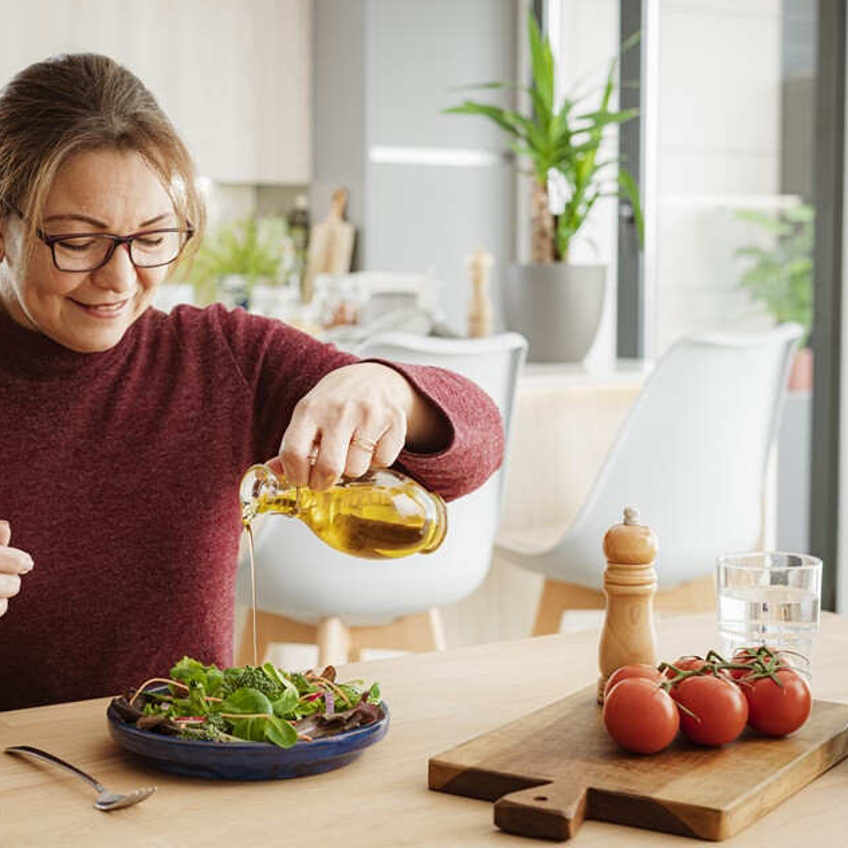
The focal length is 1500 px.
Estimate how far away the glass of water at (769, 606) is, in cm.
129.3
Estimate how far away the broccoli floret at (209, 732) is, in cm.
106.2
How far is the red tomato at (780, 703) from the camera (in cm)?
108.7
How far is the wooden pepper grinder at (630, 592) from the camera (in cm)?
124.1
